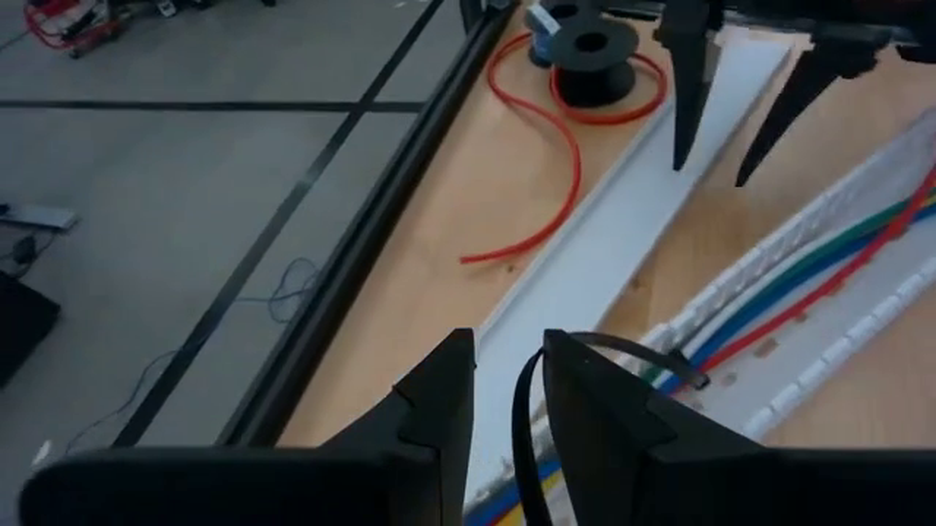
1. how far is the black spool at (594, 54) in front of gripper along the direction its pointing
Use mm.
276
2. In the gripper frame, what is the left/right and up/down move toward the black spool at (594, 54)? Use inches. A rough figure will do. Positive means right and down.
3, -3
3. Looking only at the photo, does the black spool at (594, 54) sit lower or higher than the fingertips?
higher
